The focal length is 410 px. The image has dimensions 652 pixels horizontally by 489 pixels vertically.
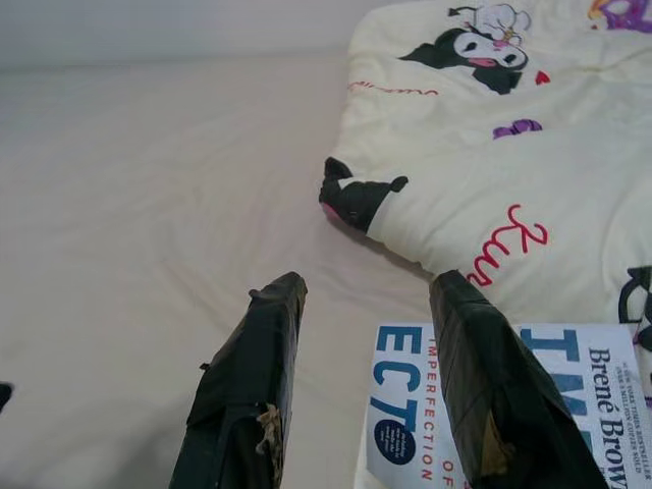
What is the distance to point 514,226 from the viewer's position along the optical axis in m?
0.351

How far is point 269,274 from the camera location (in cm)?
47.2

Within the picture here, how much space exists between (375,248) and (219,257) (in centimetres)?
19.0

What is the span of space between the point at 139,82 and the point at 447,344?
0.987 meters

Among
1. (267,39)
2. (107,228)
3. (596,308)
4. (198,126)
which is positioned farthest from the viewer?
(267,39)

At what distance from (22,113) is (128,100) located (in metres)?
0.259

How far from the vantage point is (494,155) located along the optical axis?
40.7 cm

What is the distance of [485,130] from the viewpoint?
492mm

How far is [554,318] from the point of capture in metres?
0.329

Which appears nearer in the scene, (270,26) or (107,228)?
(107,228)

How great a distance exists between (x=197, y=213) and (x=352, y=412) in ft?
1.137

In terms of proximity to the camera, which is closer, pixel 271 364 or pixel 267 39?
pixel 271 364

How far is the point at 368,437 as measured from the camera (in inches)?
12.61

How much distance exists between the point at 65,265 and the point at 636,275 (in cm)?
62.8

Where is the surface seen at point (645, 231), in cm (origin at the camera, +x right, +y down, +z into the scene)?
(25.5, -0.5, 32.6)

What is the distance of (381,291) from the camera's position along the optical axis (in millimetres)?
428

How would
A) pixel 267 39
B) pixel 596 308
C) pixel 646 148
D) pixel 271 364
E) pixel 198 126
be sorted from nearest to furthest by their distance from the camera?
pixel 271 364 → pixel 596 308 → pixel 646 148 → pixel 198 126 → pixel 267 39

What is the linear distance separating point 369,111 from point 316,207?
15.9 centimetres

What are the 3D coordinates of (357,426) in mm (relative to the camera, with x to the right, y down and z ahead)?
(27, 159, 347)

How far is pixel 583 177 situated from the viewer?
1.214ft

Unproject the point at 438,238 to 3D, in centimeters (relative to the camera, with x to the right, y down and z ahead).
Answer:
(10.3, 0.1, 37.5)

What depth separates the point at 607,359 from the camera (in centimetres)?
30.0

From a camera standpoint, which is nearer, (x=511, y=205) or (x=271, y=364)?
(x=271, y=364)
